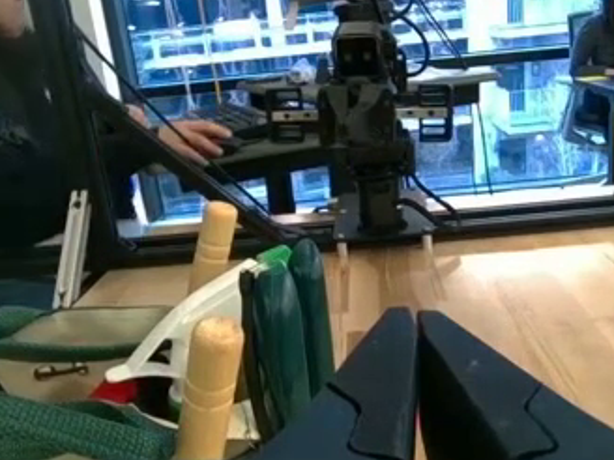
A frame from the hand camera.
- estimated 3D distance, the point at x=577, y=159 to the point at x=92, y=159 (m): 2.94
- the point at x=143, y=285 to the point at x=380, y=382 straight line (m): 0.71
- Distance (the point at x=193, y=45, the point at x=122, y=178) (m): 2.90
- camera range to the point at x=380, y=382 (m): 0.07
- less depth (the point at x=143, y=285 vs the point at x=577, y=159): point at x=143, y=285
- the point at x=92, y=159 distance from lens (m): 0.77
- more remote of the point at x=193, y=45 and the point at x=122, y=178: point at x=193, y=45
